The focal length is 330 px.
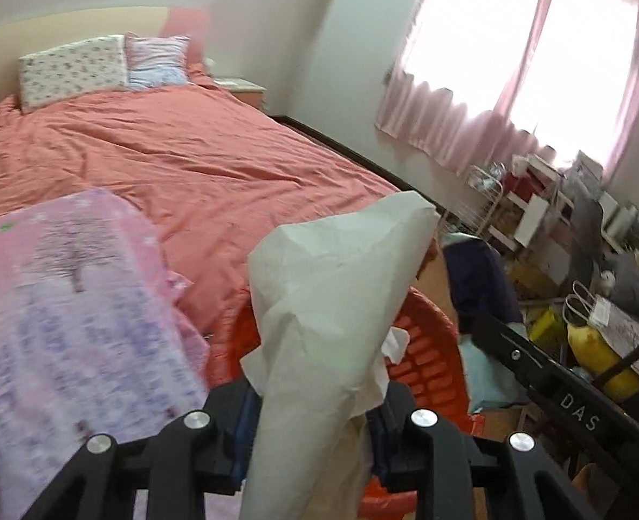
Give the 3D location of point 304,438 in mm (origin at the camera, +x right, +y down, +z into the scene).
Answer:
(-3, 39, 66)

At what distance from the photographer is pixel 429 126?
2182 mm

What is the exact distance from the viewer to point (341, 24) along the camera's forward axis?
232.7 cm

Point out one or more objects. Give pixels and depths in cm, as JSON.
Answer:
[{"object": "crumpled white paper tissue", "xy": [335, 325], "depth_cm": 7.5}, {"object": "red plastic basket", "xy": [427, 363], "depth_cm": 36.5}]

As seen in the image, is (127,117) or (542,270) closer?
(127,117)

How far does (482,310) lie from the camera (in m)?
0.199

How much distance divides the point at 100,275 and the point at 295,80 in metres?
3.075

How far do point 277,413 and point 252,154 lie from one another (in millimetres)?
1197

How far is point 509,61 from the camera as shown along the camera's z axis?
5.254 ft

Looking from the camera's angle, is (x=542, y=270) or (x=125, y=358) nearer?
(x=125, y=358)

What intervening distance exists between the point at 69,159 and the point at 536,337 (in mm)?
2176

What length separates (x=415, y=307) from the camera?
37.3 cm

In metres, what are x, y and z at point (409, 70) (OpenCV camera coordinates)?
(0.670, -1.412, 2.109)

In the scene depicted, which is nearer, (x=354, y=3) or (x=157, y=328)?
(x=157, y=328)

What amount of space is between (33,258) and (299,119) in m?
3.010

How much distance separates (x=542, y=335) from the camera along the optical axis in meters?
1.382

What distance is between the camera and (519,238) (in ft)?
5.080

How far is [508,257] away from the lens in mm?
1772
